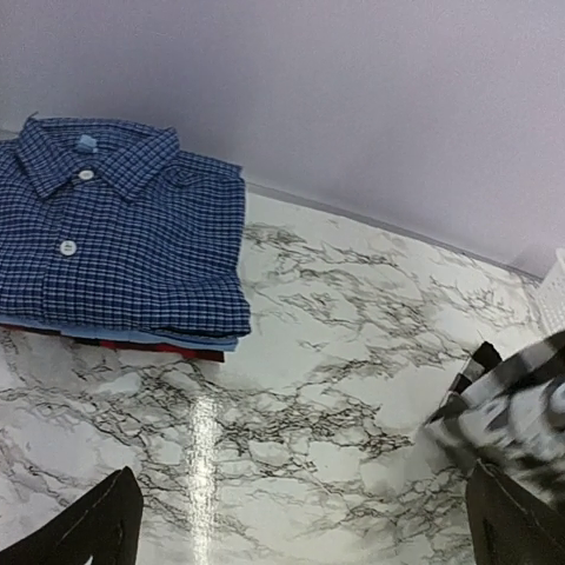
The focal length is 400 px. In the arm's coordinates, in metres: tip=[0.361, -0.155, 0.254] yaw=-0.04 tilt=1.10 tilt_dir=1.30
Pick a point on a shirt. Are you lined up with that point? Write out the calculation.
Shirt: pixel (79, 223)
Going straight down, the gripper lands at: (182, 519)
Error right in the picture ≈ -0.126 m
Error up in the picture ≈ 0.198 m
Picture right, in the arm's axes = (cos(yaw), sin(yaw)) = (cos(-0.04), sin(-0.04)) = (0.999, -0.040)
Picture up, in the arm's axes = (-sin(yaw), cos(yaw)) = (0.040, 0.999)
Move = error right * picture right + error up * picture up = -0.126 * (0.999, -0.040) + 0.198 * (0.040, 0.999) = (-0.118, 0.203) m
Target = tip + move = (0.361, -0.155) + (-0.118, 0.203) = (0.243, 0.048) m
Length of the move = sqrt((-0.118)^2 + 0.203^2) = 0.235 m
Lined up (within 0.02 m)? 0.235 >= 0.02, so no
